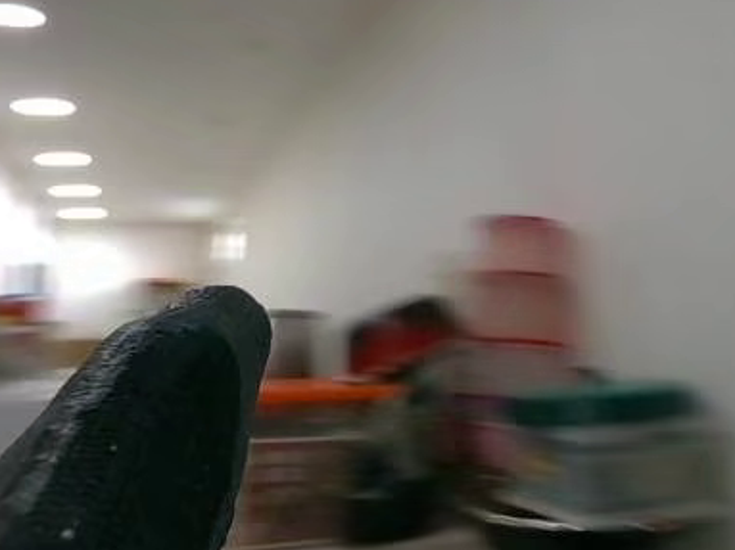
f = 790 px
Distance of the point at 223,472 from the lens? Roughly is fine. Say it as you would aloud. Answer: Eight centimetres
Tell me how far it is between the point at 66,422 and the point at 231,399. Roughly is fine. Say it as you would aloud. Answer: Two centimetres
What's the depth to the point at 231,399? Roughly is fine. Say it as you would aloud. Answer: Nine centimetres
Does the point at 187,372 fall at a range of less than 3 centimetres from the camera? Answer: No
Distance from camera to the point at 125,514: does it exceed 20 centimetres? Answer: No
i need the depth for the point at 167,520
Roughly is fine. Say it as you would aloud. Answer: Seven centimetres
